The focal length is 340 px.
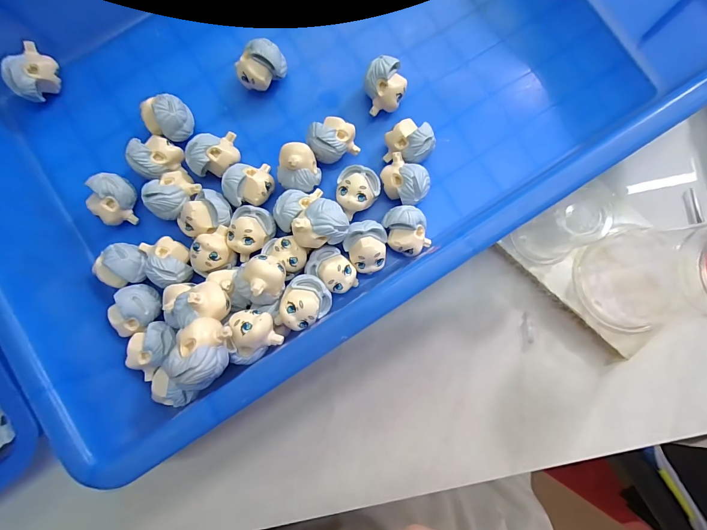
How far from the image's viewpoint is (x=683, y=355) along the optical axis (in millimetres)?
199

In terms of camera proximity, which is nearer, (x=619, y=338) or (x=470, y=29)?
(x=619, y=338)

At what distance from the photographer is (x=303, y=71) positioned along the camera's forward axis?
210 millimetres

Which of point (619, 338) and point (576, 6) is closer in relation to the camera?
point (619, 338)

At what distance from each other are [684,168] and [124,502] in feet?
1.24

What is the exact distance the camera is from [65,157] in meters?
0.20

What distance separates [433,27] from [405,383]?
0.720 ft

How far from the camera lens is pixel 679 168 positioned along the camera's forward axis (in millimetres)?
206

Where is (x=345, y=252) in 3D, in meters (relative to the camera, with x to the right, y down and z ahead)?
(-0.004, -0.007, 0.187)

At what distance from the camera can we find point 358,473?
0.19 m

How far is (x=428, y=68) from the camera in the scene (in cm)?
20.9

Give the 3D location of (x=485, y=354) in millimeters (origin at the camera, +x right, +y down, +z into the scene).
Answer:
(77, 52, 199)

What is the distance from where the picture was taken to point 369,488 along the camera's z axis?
19.2cm

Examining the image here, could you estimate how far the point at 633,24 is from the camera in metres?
0.20

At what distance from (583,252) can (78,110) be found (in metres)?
0.31

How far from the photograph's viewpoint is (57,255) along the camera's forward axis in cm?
18.2

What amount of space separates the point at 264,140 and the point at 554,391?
22.6cm

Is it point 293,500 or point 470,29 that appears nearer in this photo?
point 293,500

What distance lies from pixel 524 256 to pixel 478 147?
7.1 centimetres

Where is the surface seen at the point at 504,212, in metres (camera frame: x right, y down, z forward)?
(0.063, -0.022, 0.142)

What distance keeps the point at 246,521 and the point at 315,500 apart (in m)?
0.04
